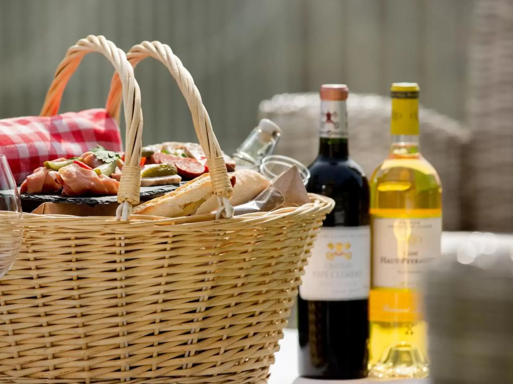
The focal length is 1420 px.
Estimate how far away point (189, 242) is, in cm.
130.0
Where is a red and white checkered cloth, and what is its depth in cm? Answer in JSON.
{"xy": [0, 140], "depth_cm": 148.9}
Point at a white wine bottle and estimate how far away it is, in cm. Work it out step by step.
Pixel: (402, 242)
Opposite edges: (395, 375), (409, 83)
Span in the image = √((409 - 395)² + (375 - 83)²) = 292 px
Real span ≈ 30.5 cm
Depth = focal length × real span / span in the image = 1420 × 30.5 / 292 = 148.3 cm
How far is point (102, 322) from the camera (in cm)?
131.5
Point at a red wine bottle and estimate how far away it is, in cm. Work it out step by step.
Pixel: (335, 256)
Opposite edges: (333, 377), (340, 84)
Span in the image = √((340 - 333)² + (377 - 84)²) = 293 px
Real span ≈ 30.0 cm
Depth = focal length × real span / span in the image = 1420 × 30.0 / 293 = 145.4 cm
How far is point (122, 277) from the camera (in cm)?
130.1
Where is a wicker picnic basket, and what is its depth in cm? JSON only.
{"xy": [142, 283], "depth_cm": 130.6}
